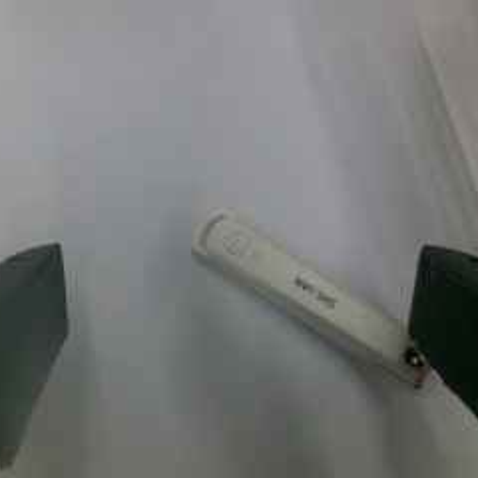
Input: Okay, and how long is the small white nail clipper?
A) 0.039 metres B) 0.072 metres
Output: B) 0.072 metres
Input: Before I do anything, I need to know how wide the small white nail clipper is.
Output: 0.013 metres
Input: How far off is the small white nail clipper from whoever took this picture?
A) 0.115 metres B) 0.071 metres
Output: A) 0.115 metres
